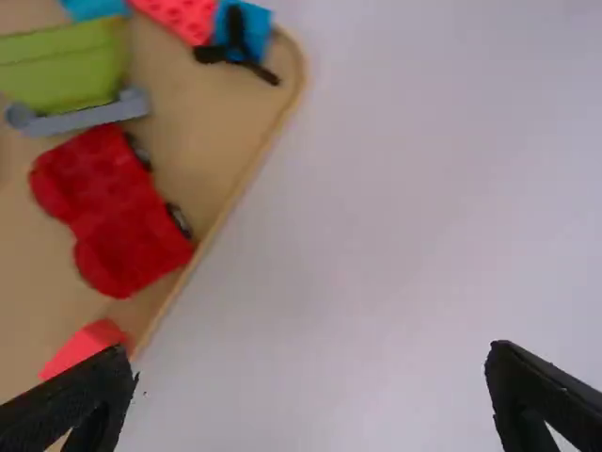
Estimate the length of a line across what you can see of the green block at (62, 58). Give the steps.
Actual span: about 3.9 cm
Edge pixels: (57, 27), (72, 109)
Apparent span = sqrt((72 - 57)^2 + (109 - 27)^2) = 83 px
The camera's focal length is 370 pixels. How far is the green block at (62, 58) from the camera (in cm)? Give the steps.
Depth = focal length * actual span / apparent span = 370 * 3.9 / 83 = 17.4 cm
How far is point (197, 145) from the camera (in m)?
0.235
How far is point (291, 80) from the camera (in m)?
0.244
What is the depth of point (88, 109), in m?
0.199
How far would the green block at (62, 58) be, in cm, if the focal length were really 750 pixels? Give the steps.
Depth = focal length * actual span / apparent span = 750 * 3.9 / 83 = 35.2 cm
